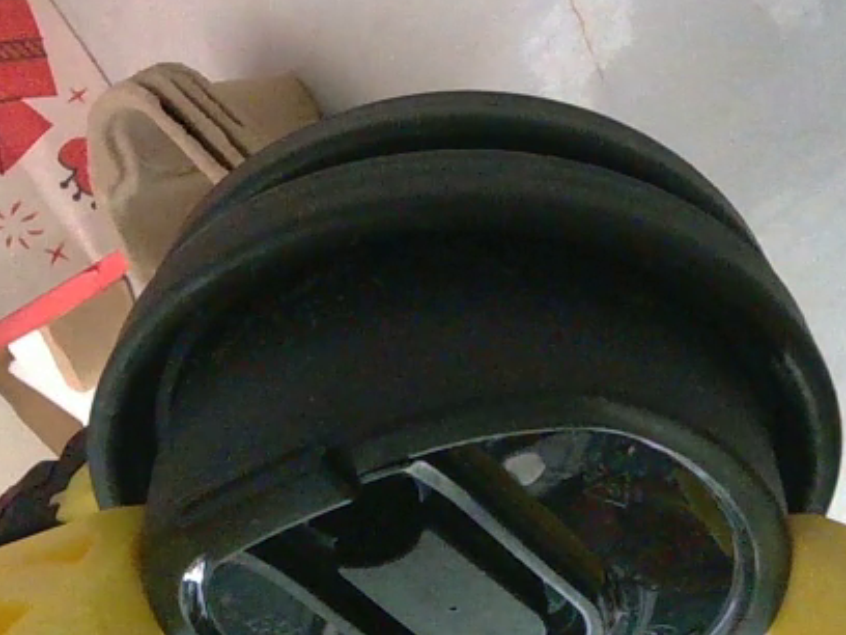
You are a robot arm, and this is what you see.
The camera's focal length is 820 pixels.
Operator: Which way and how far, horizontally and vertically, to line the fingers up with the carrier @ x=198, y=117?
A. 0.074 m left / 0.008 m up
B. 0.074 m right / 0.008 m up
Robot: A
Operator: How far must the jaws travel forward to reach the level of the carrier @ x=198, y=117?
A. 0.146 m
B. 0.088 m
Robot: A
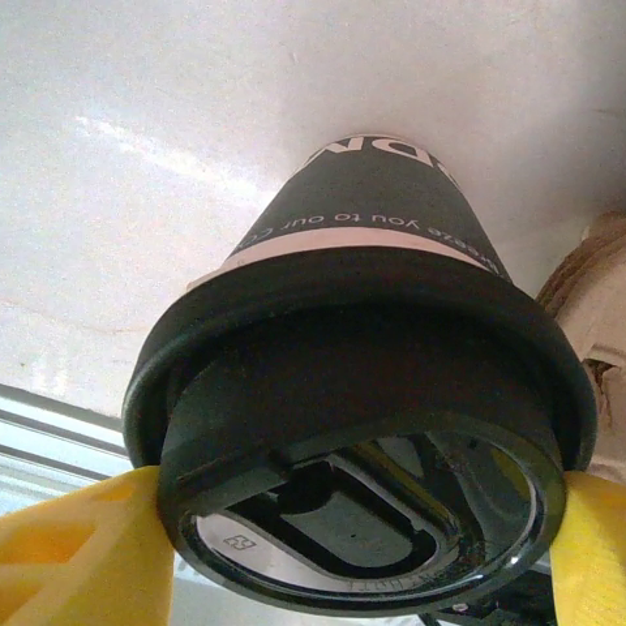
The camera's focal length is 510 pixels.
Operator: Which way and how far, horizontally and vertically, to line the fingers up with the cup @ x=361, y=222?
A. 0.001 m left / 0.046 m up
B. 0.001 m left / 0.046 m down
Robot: A
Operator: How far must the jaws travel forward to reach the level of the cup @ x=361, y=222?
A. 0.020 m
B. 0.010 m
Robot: A
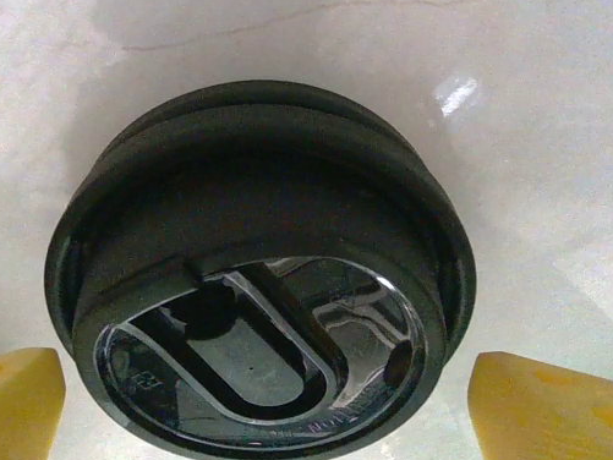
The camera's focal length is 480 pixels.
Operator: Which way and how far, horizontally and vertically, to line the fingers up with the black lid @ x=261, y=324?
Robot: 0.001 m left / 0.016 m up
